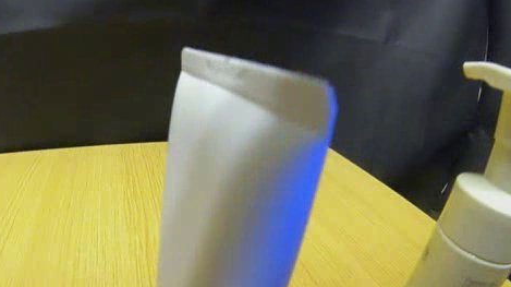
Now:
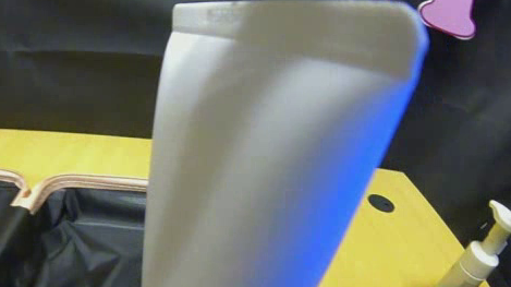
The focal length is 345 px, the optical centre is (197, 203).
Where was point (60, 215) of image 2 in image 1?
out of view
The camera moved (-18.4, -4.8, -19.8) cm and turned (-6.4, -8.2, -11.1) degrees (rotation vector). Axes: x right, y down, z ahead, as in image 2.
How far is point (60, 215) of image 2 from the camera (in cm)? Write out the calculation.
Same point in image 1: out of view, so can't triangulate
Depth ≈ 37.1 cm
